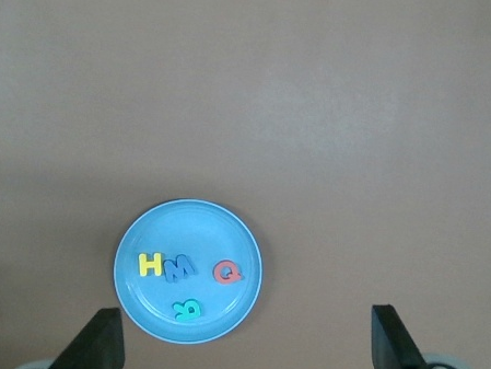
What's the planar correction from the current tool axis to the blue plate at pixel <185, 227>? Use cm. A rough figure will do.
left: 11, then down: 9
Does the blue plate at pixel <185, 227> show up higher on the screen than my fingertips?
yes
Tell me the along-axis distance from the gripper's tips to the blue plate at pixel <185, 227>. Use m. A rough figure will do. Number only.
0.41
